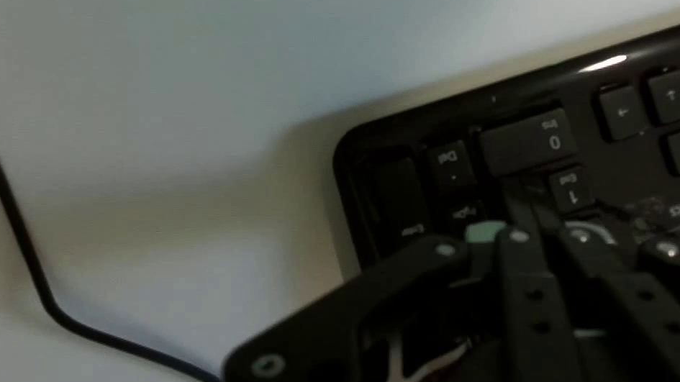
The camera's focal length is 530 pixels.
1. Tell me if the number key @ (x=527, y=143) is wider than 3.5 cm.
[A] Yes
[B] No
B
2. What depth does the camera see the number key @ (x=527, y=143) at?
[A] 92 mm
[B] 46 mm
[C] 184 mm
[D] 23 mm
C
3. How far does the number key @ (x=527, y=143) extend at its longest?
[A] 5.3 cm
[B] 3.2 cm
B
